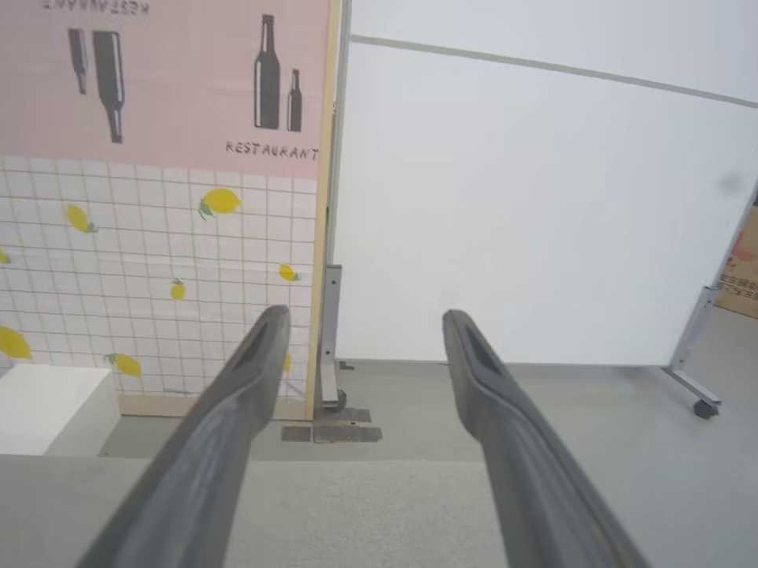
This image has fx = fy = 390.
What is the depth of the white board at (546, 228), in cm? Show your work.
True size ≈ 77.1 cm
Opposite edges: (530, 361), (566, 74)
Size in pixels = sqrt((566 - 530)^2 + (361 - 74)^2) = 289 px
Depth = focal length * true size / size in pixels = 390 * 77.1 / 289 = 104.0 cm
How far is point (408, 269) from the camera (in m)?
1.02
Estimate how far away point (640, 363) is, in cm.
119.8
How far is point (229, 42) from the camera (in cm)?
66.2
